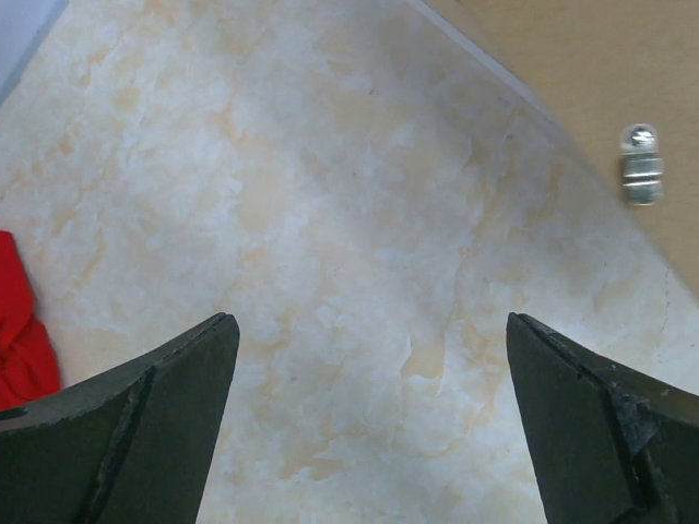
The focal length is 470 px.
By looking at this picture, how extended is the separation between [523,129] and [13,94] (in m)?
0.469

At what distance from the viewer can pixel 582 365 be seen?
3.80 inches

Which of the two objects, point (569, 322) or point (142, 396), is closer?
point (142, 396)

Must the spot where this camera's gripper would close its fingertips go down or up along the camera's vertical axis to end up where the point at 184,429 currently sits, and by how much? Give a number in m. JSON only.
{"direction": "down", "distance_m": 0.019}

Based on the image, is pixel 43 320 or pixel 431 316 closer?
pixel 431 316

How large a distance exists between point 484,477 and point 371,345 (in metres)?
0.117

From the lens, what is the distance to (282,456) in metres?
0.358

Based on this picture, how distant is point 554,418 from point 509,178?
24.3 cm

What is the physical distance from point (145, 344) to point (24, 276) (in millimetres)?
136

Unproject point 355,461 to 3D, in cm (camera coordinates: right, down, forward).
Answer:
(0.5, 14.4, 34.1)

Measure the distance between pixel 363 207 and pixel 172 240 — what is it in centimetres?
16.6

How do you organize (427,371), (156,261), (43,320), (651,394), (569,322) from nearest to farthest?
(651,394) < (569,322) < (427,371) < (156,261) < (43,320)

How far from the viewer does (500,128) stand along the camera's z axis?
12.86 inches

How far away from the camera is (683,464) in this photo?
0.204 ft

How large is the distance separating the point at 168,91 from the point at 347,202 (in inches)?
7.57

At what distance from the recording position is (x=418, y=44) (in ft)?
1.141

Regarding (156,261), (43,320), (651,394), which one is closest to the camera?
(651,394)

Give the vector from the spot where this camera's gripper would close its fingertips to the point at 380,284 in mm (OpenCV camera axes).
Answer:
(16, -3, 195)

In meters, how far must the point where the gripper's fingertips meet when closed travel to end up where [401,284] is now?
0.193

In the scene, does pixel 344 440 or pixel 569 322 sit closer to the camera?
pixel 569 322

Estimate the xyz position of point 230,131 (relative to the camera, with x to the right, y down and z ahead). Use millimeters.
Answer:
(-96, -107, 389)

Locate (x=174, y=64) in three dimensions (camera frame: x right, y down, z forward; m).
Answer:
(-0.150, -0.169, 0.410)

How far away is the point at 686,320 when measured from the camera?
28.5 centimetres

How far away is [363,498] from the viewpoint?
1.108 feet

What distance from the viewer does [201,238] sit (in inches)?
15.37

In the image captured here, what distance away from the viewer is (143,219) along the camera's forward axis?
40.8 cm

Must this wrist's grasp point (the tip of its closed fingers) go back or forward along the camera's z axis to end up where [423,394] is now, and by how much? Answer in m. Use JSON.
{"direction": "forward", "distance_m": 0.181}
